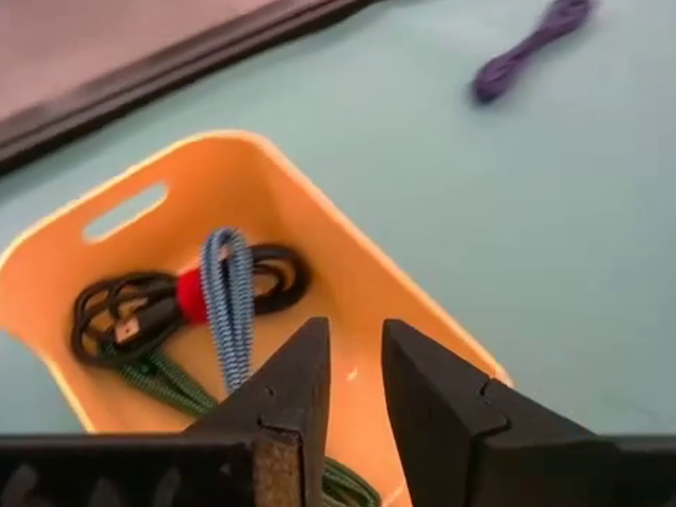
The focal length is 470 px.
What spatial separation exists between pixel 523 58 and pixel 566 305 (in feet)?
0.70

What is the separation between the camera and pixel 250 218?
277mm

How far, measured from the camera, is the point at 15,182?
1.034 feet

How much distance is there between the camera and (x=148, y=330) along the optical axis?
0.24 meters

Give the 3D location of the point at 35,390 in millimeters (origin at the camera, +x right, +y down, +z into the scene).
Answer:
(-168, 76, 249)

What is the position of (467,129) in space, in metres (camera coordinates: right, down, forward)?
(0.096, -0.093, 0.356)

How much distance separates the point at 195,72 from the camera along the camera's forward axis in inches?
14.26

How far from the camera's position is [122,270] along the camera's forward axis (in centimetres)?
25.2

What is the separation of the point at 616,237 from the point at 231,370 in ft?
0.85

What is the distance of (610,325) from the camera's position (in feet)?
0.93

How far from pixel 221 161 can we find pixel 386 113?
0.532 feet

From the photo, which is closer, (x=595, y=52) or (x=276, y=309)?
(x=276, y=309)

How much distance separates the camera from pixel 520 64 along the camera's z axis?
0.39m

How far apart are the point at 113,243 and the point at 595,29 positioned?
0.44m

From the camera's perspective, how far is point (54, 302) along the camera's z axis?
223mm

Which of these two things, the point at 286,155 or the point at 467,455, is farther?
the point at 286,155

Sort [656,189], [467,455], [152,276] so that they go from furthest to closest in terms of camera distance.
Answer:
[656,189] > [152,276] > [467,455]
